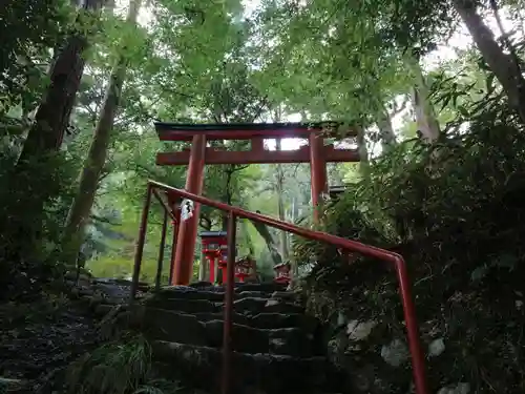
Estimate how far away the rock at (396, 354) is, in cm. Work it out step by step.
Edge pixels: (383, 360), (406, 346)
True size ≈ 18.3 cm
Size in the image = √((406 - 383)² + (360 - 346)²) = 27 px
Focal length ≈ 430 px
Distance from the camera = focal length · true size / size in the image = 430 · 18.3 / 27 = 291.4 cm
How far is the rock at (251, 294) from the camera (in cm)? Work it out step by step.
Edge pixels: (234, 294), (268, 294)
True size ≈ 37.1 cm
Size in the image = 268 - 234 = 34 px
Distance from the camera = focal length · true size / size in the image = 430 · 37.1 / 34 = 469.2 cm
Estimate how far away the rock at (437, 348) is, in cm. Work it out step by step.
Edge pixels: (436, 338), (436, 356)
True size ≈ 11.3 cm
Size in the image = 356 - 338 = 18 px
Distance from the camera = focal length · true size / size in the image = 430 · 11.3 / 18 = 269.9 cm
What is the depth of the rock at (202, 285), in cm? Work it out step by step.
Edge pixels: (188, 285), (211, 283)
True size ≈ 31.2 cm
Size in the image = √((211 - 188)² + (285 - 283)²) = 23 px
Distance from the camera = focal length · true size / size in the image = 430 · 31.2 / 23 = 583.3 cm
